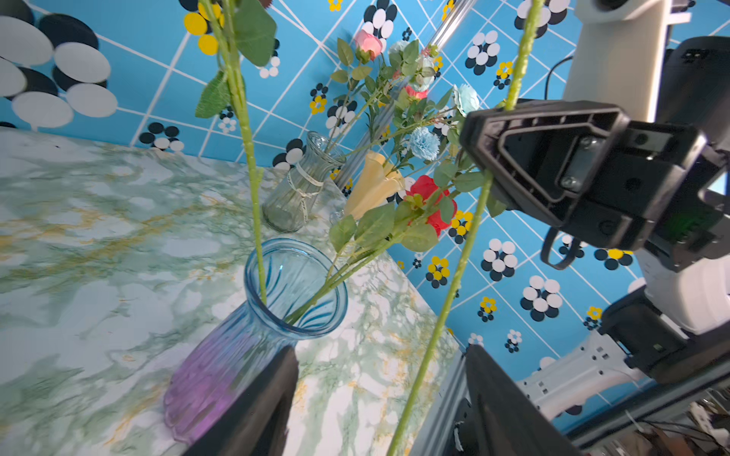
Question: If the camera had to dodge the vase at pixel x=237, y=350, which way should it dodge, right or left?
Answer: right

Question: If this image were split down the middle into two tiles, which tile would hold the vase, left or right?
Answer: left

